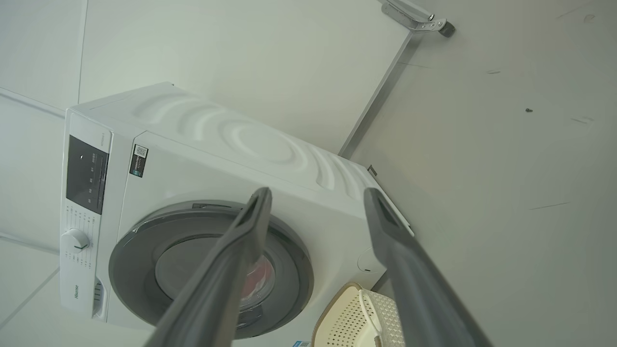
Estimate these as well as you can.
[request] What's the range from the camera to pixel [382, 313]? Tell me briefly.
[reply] 0.494 metres, roughly.
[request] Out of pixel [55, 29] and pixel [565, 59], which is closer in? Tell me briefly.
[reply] Pretty sure it's pixel [565, 59].
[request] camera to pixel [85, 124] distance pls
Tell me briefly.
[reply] It's 0.387 metres away.
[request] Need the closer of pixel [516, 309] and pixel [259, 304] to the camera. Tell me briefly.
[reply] Pixel [516, 309], by the look of it.
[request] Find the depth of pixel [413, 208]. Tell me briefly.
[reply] It's 0.660 metres away.
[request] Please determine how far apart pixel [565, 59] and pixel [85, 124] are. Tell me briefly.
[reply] About 0.882 metres, straight-line.
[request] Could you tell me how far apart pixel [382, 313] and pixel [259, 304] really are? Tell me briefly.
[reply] Approximately 0.317 metres.
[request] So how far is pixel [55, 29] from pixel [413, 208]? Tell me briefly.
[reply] About 1.246 metres.
